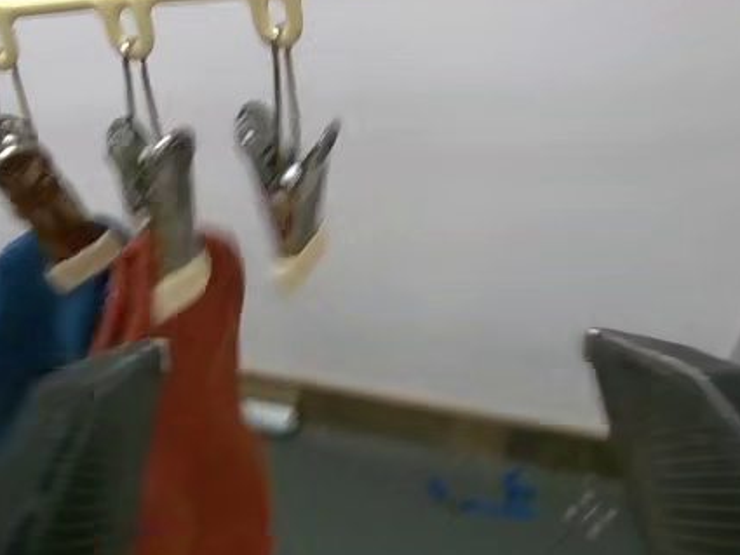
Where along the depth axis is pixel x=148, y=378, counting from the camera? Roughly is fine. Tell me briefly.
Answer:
It's 0.10 metres away.
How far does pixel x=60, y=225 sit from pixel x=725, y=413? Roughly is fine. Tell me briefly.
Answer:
Somewhere around 0.18 metres.
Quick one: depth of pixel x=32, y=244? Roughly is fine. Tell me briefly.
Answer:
It's roughly 0.20 metres from the lens.
